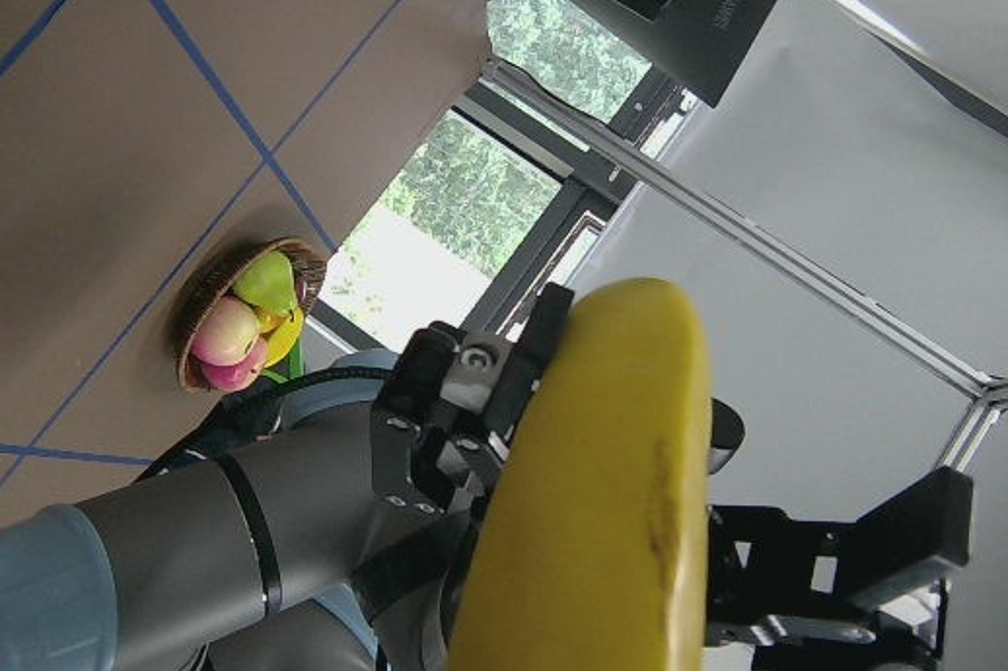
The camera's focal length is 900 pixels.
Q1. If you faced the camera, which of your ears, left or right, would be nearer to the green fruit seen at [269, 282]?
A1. Right

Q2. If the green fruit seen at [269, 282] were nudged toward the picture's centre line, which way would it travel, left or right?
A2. Right

